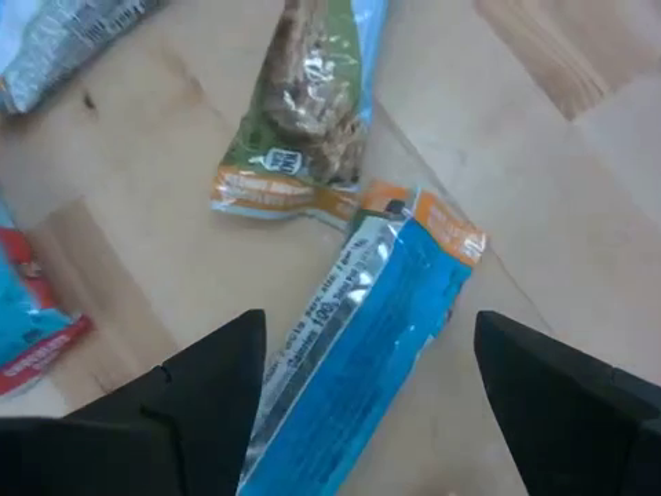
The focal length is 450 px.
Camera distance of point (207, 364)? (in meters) Around 0.074 meters.
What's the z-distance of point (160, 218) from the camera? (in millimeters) Around 143 millimeters.
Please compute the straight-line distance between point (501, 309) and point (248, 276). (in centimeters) Around 7.8 centimeters.
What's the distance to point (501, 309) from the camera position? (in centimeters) Around 13.4 centimeters.
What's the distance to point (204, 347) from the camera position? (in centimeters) Around 8.2 centimeters.
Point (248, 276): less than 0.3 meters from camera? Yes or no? Yes.
